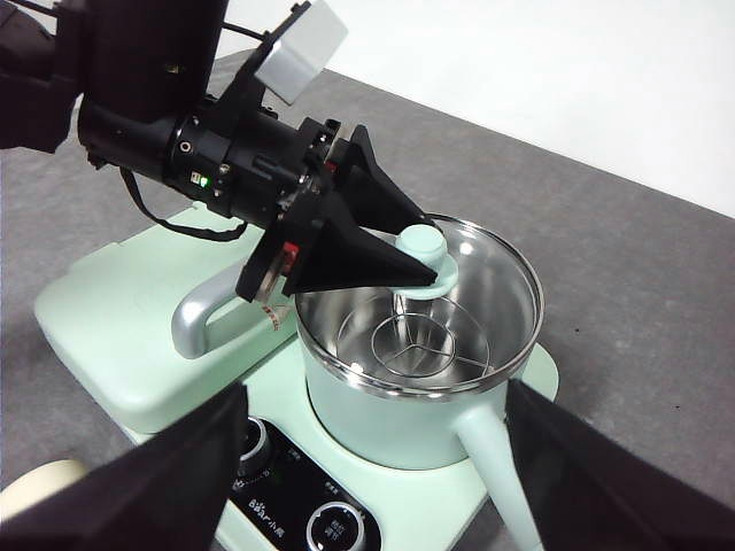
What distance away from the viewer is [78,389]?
442 millimetres

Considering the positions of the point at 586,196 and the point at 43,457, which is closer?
the point at 43,457

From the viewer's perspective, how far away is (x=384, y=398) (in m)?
0.286

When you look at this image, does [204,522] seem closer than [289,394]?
Yes

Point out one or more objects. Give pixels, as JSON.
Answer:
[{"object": "wire rack", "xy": [427, 346]}]

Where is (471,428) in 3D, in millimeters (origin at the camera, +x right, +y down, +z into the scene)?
(54, 88, 293)

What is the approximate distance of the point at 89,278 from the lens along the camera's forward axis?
41.8cm

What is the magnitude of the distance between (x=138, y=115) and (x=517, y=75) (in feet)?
1.984

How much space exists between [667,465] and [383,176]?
0.315 metres

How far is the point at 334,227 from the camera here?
0.261 meters

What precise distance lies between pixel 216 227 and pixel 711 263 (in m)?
0.525

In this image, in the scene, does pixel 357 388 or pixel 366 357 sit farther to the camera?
pixel 366 357

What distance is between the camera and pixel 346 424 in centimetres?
32.5

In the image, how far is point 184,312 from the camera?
0.348m

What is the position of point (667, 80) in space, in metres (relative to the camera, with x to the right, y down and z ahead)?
(0.339, -0.225, 0.606)

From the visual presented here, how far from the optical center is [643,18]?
23.21 inches

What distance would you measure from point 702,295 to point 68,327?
1.909 feet

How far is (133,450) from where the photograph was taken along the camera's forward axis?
89mm
